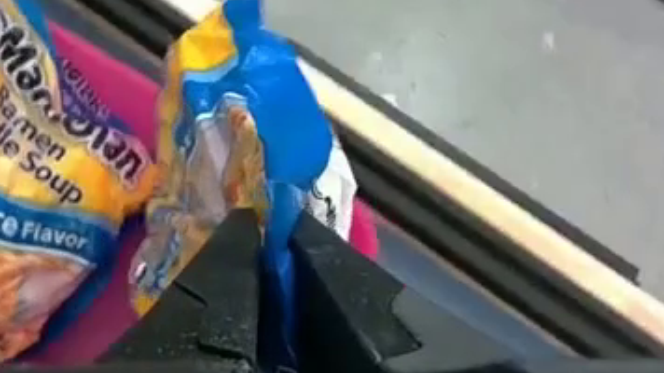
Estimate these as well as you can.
Euclidean distance the surface at (x=472, y=131) to the surface at (x=13, y=62): 45 inches
the surface at (x=579, y=86) depth value: 53 inches
real distance the surface at (x=579, y=86) to the surface at (x=303, y=21): 23 inches
sensor-to-surface at (x=125, y=286) distance: 10 inches
foreground pick, the surface at (x=13, y=62) vs the surface at (x=456, y=323): the surface at (x=456, y=323)
depth to the surface at (x=303, y=21): 49 inches
the surface at (x=66, y=118) distance to camera: 9 inches
distance from camera to the surface at (x=472, y=131): 50 inches
